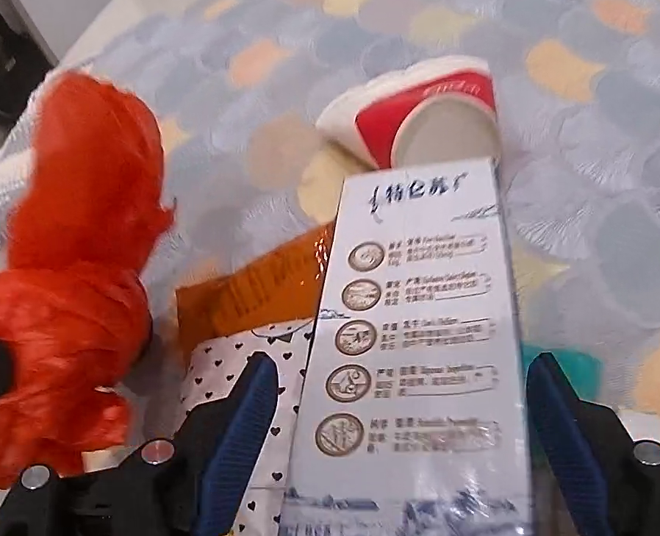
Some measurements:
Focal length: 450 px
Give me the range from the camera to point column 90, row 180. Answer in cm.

10.9 cm

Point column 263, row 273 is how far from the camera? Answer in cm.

19.8 cm

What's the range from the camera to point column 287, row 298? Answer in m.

0.184 m

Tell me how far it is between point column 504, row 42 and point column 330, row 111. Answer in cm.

12.5 cm

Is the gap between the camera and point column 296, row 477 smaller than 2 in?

nope

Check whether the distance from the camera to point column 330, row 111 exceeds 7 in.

yep

